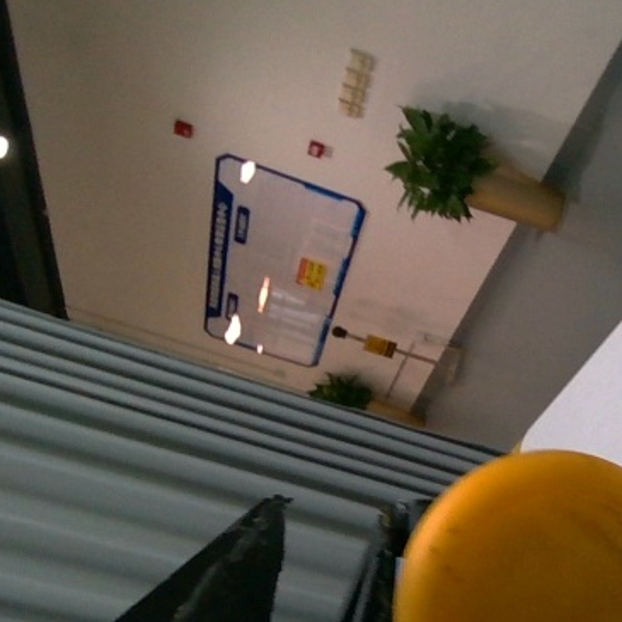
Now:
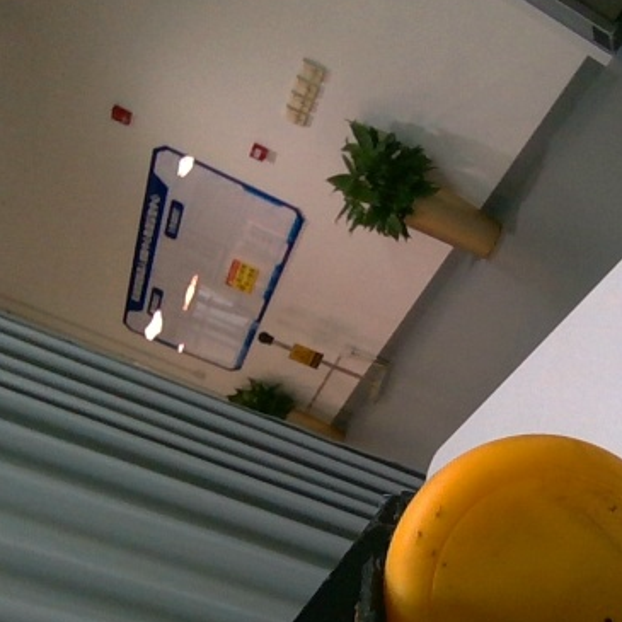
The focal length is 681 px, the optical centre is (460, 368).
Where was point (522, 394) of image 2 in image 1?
[613, 368]
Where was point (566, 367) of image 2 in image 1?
out of view
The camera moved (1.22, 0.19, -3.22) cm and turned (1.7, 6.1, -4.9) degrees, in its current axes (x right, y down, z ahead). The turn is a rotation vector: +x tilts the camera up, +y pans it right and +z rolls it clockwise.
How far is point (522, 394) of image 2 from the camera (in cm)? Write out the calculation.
Match in image 1: (613, 368)
Lens distortion: small
With the camera's turn undone = (613, 368) rotated by (-1.7, -6.1, 4.9) degrees = (537, 398)
Parallax in x = 537 - 522 = 15 px
Pixels from centre = 537 - 460 = 77 px
Depth = (focal length * move right - pixels from centre * move ahead) / parallax = (681 * 1.22 - 77 * (-3.22)) / 15 = (830.82 - (-247.94)) / 15 = 1078.76 / 15 = 71.9 cm
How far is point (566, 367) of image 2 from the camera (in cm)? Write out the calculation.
Match in image 1: out of view, so can't triangulate
Depth by eye ~ 64.2 cm
